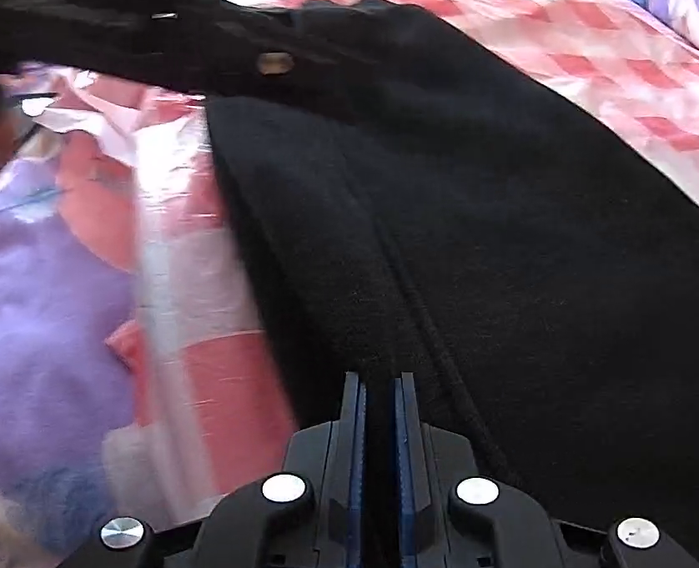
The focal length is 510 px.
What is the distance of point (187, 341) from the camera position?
18.2 centimetres

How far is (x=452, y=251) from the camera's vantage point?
199 millimetres

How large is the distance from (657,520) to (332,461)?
113mm

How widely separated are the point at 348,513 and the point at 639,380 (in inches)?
5.23

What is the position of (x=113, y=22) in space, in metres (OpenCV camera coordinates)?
(-0.044, -0.047, 0.079)

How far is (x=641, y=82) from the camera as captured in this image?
0.404m

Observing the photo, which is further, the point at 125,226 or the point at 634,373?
the point at 125,226

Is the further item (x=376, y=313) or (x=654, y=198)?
(x=654, y=198)

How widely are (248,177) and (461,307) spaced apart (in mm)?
109

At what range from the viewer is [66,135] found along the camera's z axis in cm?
38.7

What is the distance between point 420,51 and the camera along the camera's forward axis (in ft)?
0.952

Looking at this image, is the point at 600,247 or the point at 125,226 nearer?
the point at 600,247

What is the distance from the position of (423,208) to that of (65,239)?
255 mm

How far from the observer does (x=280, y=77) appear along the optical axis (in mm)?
112

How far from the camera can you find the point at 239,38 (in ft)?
0.300

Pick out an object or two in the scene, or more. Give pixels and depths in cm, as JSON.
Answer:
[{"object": "pants", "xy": [582, 253], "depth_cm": 20.2}, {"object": "purple blanket", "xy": [7, 363], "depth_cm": 25.7}]

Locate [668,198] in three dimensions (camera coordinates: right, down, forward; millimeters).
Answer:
(161, -42, 223)

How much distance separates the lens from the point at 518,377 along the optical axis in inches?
6.35
